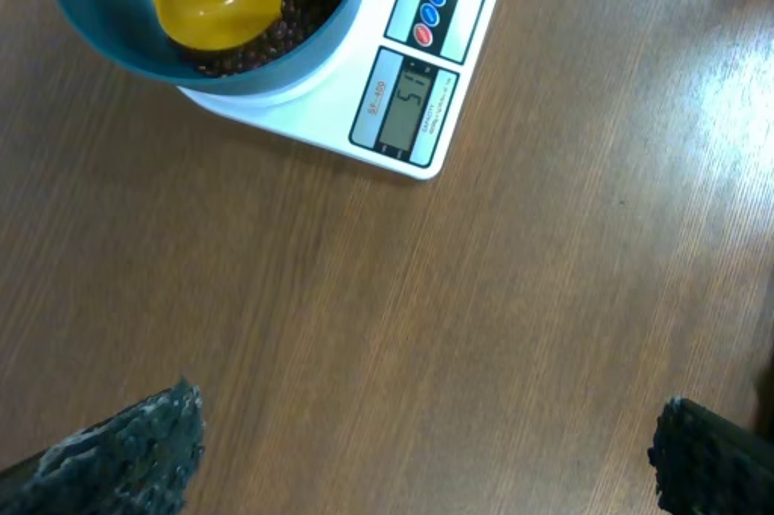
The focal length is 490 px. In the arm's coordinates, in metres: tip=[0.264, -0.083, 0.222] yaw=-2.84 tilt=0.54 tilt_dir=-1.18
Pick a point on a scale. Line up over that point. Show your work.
Scale: pixel (372, 107)
Where the gripper would land: (452, 325)
Error right in the picture ≈ -0.052 m
Error up in the picture ≈ 0.142 m
Picture right, in the arm's axes = (cos(yaw), sin(yaw)) = (cos(-2.84), sin(-2.84)) = (-0.955, -0.297)
Picture up, in the arm's axes = (-sin(yaw), cos(yaw)) = (0.297, -0.955)
Move = error right * picture right + error up * picture up = -0.052 * (-0.955, -0.297) + 0.142 * (0.297, -0.955) = (0.092, -0.120) m
Target = tip + move = (0.264, -0.083) + (0.092, -0.120) = (0.356, -0.203) m
Distance to move = sqrt(0.092^2 + (-0.120)^2) = 0.151 m
Lined up before the move (within 0.02 m)? 0.151 >= 0.02, so no
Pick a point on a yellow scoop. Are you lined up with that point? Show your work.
Yellow scoop: pixel (218, 9)
Where the gripper would land: (452, 325)
Error right in the picture ≈ -0.134 m
Error up in the picture ≈ 0.183 m
Picture right, in the arm's axes = (cos(yaw), sin(yaw)) = (cos(-2.84), sin(-2.84)) = (-0.955, -0.297)
Picture up, in the arm's axes = (-sin(yaw), cos(yaw)) = (0.297, -0.955)
Move = error right * picture right + error up * picture up = -0.134 * (-0.955, -0.297) + 0.183 * (0.297, -0.955) = (0.182, -0.135) m
Target = tip + move = (0.264, -0.083) + (0.182, -0.135) = (0.446, -0.218) m
Distance to move = sqrt(0.182^2 + (-0.135)^2) = 0.227 m
Lined up (within 0.02 m)? 0.227 >= 0.02, so no
